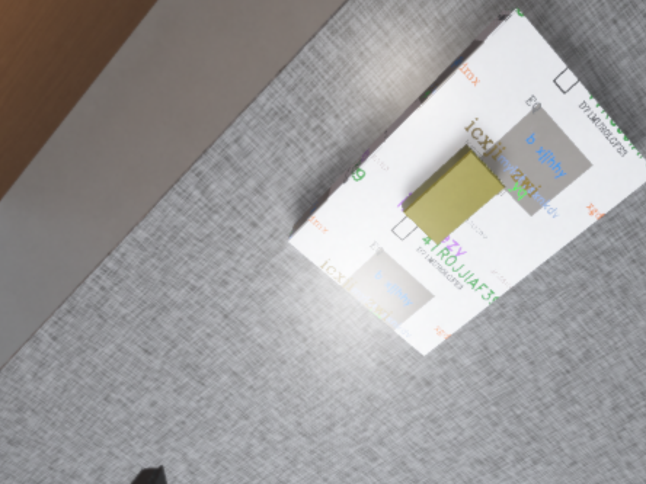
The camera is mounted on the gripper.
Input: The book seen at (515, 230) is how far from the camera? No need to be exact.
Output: 0.35 meters
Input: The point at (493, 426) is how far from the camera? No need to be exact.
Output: 0.48 meters
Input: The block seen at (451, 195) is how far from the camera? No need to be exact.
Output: 0.33 meters
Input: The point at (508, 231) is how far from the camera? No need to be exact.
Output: 0.36 meters
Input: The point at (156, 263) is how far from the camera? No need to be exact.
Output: 0.44 meters
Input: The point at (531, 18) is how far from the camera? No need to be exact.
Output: 0.33 meters
